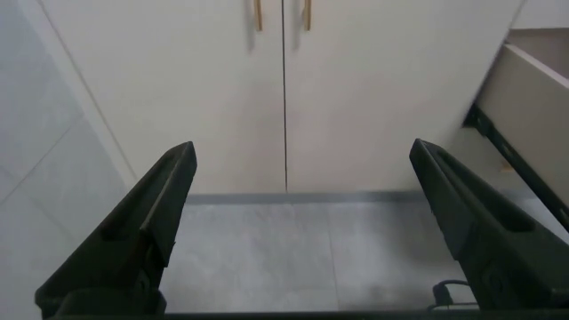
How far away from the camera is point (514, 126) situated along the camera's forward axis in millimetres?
550

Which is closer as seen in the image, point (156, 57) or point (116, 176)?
point (156, 57)

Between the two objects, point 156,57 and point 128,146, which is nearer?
point 156,57

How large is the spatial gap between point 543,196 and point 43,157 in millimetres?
907

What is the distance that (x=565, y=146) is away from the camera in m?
0.447

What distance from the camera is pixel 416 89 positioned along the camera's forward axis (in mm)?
625

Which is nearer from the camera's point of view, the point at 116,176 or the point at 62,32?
the point at 62,32

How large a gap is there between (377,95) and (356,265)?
0.478 metres

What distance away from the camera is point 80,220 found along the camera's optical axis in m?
0.624

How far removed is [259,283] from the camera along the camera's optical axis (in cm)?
78.9

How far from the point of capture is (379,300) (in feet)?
2.456

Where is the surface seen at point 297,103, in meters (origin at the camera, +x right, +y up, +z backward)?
(0.027, 0.130, -0.646)

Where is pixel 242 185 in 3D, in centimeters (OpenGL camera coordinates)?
(-12.7, -6.9, -84.4)

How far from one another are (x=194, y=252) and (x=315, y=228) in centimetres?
37.6

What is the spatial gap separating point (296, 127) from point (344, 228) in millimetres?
394

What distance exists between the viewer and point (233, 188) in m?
0.848

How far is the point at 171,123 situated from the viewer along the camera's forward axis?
67.4 cm

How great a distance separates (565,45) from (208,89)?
0.730m

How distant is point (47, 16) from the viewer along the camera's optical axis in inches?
19.77

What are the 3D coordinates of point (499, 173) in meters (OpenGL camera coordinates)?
(0.627, -0.036, -0.835)

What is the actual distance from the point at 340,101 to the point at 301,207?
17.36 inches
